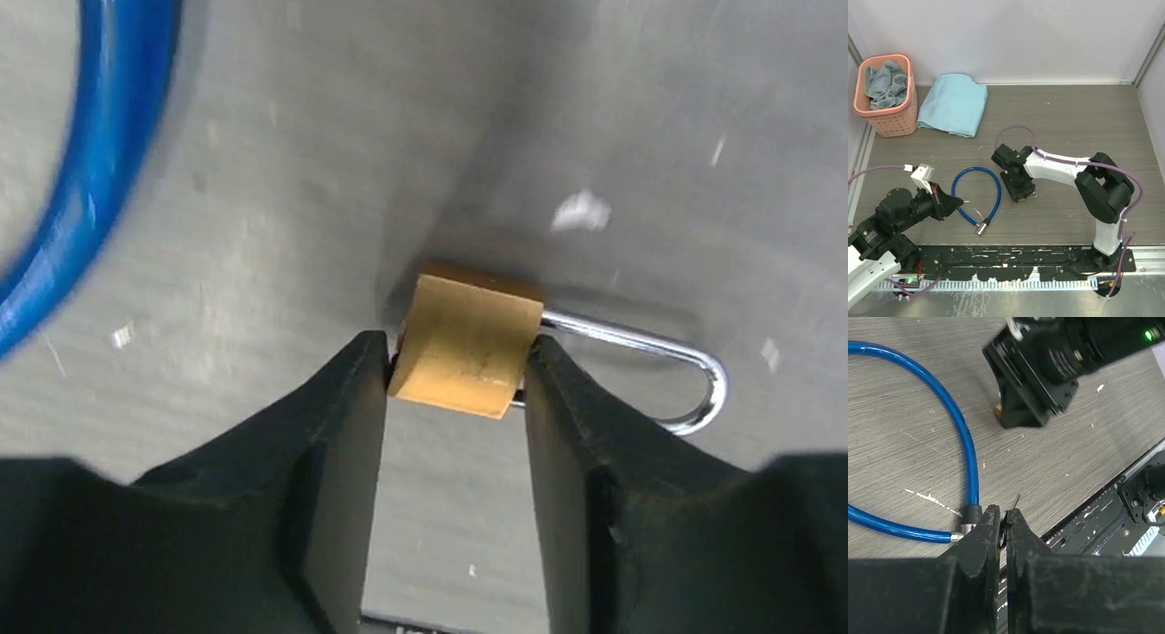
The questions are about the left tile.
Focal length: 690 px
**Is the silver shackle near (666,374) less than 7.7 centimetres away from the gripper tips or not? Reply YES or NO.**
YES

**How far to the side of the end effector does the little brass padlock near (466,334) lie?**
Right 0.3 centimetres

